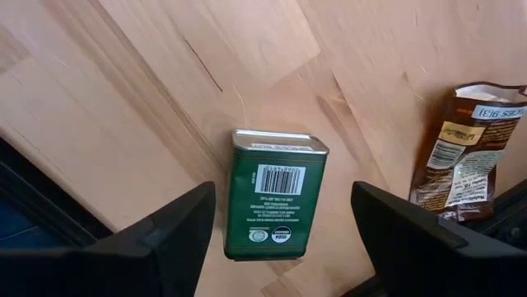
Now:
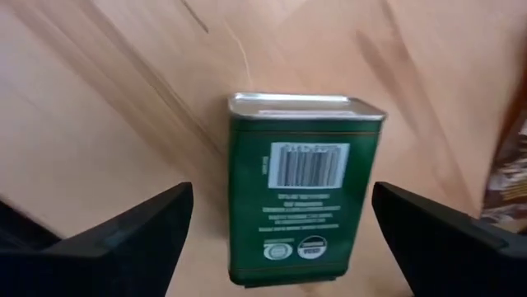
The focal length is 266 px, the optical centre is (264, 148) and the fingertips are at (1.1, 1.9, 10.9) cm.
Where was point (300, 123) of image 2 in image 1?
[276, 153]
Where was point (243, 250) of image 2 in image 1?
[235, 233]
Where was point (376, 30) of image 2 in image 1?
[329, 95]
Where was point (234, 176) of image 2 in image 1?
[233, 184]
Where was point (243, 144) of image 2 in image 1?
[240, 165]
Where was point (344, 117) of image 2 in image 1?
[303, 152]
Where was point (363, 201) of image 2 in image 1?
[316, 204]
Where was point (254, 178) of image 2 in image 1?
[245, 186]
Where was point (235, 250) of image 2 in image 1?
[229, 233]
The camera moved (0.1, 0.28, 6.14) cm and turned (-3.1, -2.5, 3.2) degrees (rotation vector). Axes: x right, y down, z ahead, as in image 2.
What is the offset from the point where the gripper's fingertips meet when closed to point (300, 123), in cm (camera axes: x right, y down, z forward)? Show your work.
In image 1: (276, 153)
Lens distortion: small
Corrected for the turn = (276, 153) rotated by (3.1, 2.5, -3.2) degrees = (288, 138)
Parallax in y = 138 − 123 = 15 px
Pixels from centre = 138 − 148 = -10 px
Depth = (focal length × move down − pixels from centre × move ahead) / parallax = (266 × 0.28 − (-10) × 6.14) / 15 = (74.48 − (-61.4)) / 15 = 135.88 / 15 = 9.1 cm
Right of the camera = (x − centre x) × depth / focal length = (300 − 264) × 9.1 / 266 = 1.2 cm
Down from the camera = (y − centre y) × depth / focal length = (123 − 148) × 9.1 / 266 = -0.9 cm
Offset = (right, down, depth) − fingertips = (1.2, -0.9, 9.1) − (1.1, 1.9, 10.9) = (0.1, -2.8, -1.8) cm
Is that point where the fingertips would close? no
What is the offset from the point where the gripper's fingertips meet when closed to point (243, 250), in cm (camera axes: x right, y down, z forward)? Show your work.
In image 1: (235, 233)
Lens distortion: small
Corrected for the turn = (235, 233) rotated by (3.1, 2.5, -3.2) degrees = (251, 218)
Parallax in y = 218 − 250 = -32 px
Pixels from centre = 218 − 148 = 70 px
Depth = (focal length × move down − pixels from centre × move ahead) / parallax = (266 × 0.28 − 70 × 6.14) / (-32) = (74.48 − 429.8) / (-32) = -355.32 / (-32) = 11.1 cm
Right of the camera = (x − centre x) × depth / focal length = (243 − 264) × 11.1 / 266 = -0.9 cm
Down from the camera = (y − centre y) × depth / focal length = (250 − 148) × 11.1 / 266 = 4.3 cm
Offset = (right, down, depth) − fingertips = (-0.9, 4.3, 11.1) − (1.1, 1.9, 10.9) = (-2.0, 2.4, 0.2) cm
Is that point where the fingertips would close? no
